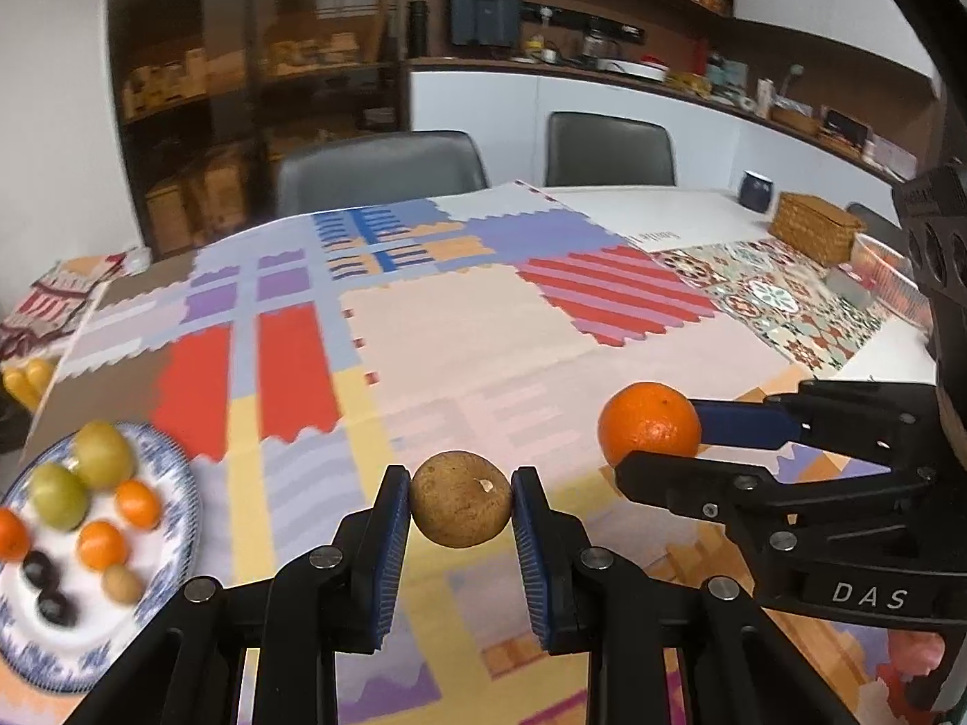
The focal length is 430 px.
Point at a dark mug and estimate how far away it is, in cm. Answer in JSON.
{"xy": [757, 191], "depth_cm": 75.0}
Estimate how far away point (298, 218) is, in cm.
59.9
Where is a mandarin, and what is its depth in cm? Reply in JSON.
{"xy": [649, 423], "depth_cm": 13.9}
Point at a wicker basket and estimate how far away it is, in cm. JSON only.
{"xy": [816, 236], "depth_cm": 56.2}
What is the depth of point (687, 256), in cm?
52.0
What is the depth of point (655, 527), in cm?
21.9
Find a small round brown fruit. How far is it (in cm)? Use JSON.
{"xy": [460, 508], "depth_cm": 10.9}
